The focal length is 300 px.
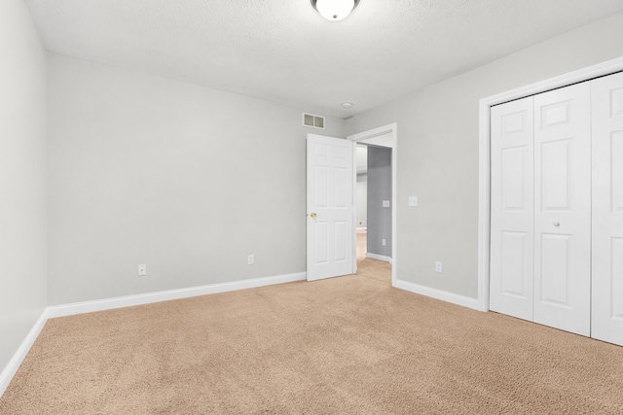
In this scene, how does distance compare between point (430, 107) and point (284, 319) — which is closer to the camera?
point (284, 319)

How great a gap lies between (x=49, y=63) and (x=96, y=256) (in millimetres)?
1936

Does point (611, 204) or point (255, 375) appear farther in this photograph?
point (611, 204)

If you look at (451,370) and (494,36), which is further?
(494,36)

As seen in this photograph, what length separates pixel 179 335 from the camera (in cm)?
248

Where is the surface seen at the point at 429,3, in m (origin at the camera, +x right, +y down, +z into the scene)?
(0.87, -1.51, 2.19)

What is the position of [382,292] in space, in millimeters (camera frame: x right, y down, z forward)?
(908, 1090, 3816)

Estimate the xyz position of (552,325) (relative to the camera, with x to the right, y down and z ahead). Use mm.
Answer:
(2158, 1055, 2656)

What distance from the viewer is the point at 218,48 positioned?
9.18 feet

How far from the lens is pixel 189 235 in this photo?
11.7 feet

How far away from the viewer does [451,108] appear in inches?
135

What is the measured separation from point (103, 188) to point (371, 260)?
4.72 metres

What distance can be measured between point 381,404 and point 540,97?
9.64ft

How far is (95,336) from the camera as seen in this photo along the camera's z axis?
8.02ft

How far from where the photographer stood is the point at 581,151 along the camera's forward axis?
8.17 feet

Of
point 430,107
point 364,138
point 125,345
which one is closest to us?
point 125,345

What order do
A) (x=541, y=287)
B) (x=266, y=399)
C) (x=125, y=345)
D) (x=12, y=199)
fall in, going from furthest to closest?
(x=541, y=287)
(x=125, y=345)
(x=12, y=199)
(x=266, y=399)

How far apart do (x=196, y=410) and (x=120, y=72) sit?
3331 millimetres

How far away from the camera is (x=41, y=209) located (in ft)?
8.74

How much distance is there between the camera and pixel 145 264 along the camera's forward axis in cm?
332

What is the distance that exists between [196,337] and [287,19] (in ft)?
8.82

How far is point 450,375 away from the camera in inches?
73.9

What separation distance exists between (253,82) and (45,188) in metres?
2.38
